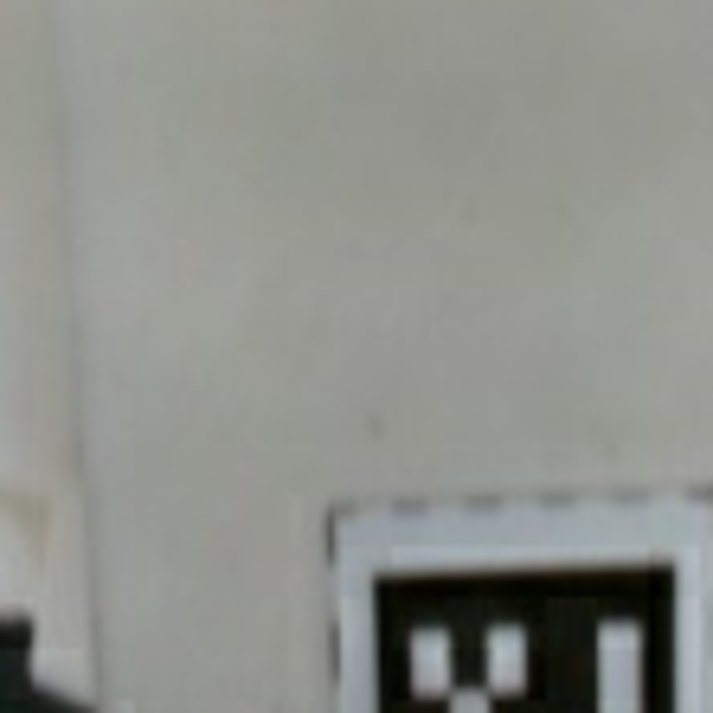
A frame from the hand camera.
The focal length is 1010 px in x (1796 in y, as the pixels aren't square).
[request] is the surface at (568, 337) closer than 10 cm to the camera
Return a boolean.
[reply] true
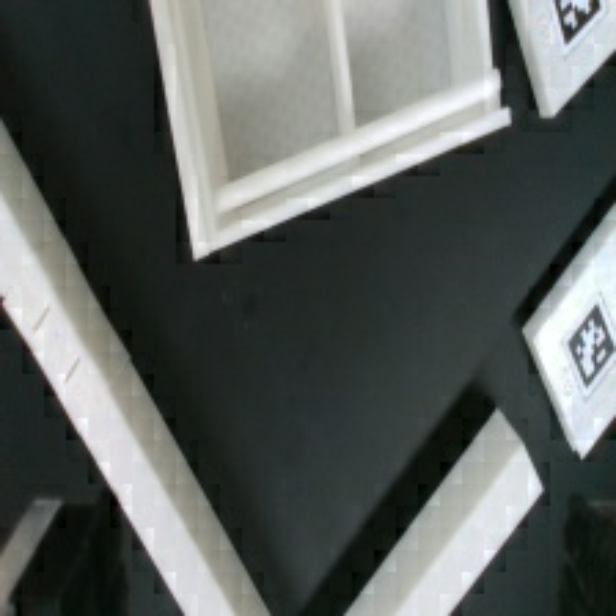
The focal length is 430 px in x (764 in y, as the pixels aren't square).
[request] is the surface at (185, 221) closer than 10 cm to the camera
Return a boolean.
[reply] false
